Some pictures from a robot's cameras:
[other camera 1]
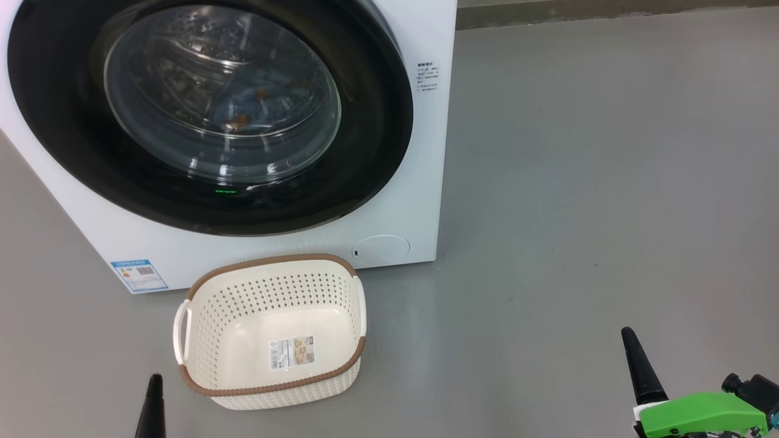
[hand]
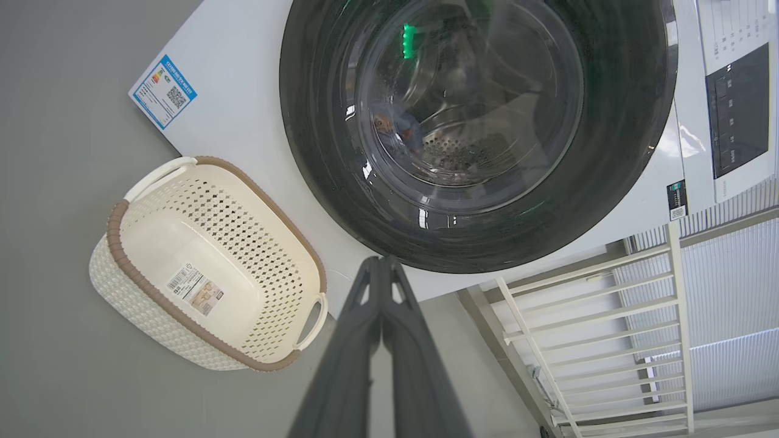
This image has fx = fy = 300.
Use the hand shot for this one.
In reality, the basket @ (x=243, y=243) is 28.7 centimeters wide.
